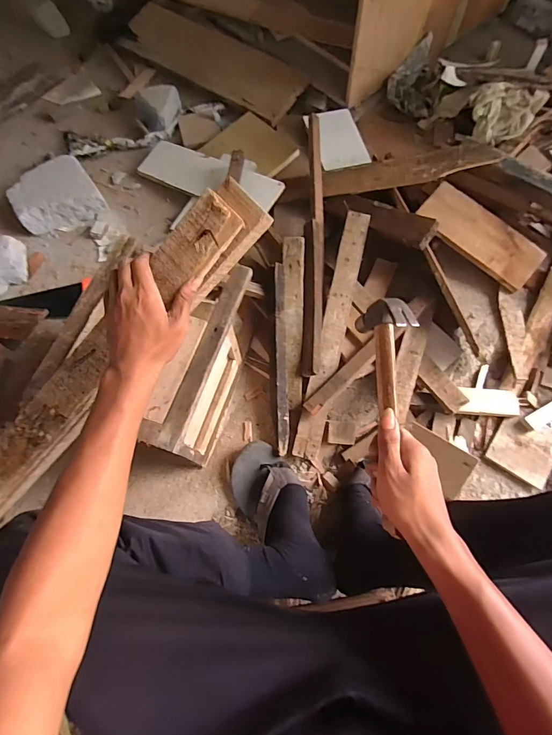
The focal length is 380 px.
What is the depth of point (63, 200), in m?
0.965
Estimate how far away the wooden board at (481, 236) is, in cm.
88.6
